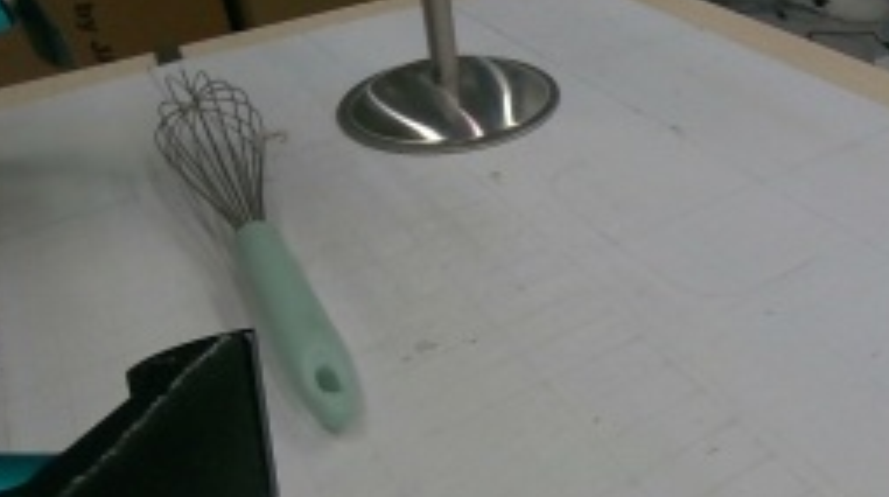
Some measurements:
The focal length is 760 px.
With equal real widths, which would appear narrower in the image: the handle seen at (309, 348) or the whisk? The whisk.
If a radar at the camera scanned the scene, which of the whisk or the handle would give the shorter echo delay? The handle.
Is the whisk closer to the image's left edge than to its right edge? Yes.
